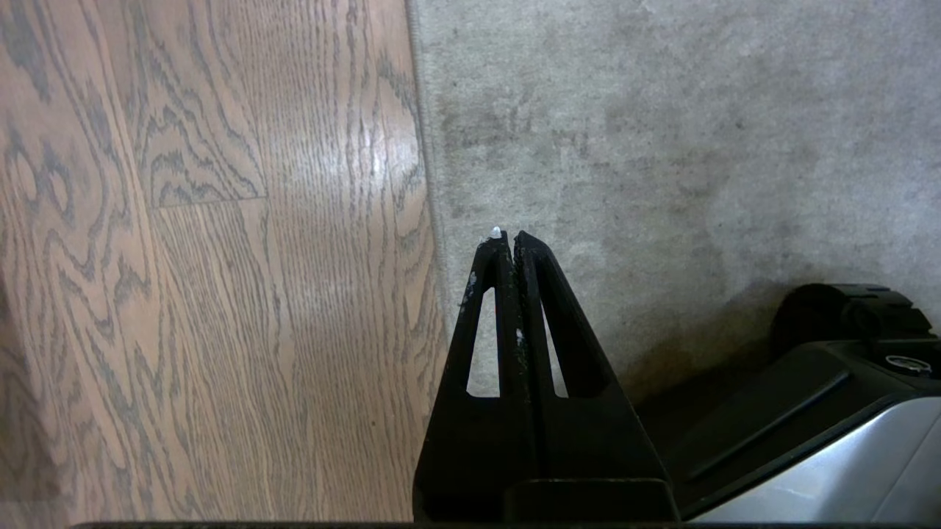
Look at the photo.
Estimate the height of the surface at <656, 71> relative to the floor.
0.0 cm
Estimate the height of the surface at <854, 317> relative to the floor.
10.6 cm
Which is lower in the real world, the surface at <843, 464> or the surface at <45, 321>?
the surface at <45, 321>
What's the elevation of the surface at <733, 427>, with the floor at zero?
19.5 cm
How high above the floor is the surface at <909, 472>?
24.0 cm
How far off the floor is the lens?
48.1 cm
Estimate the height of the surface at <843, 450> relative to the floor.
24.0 cm
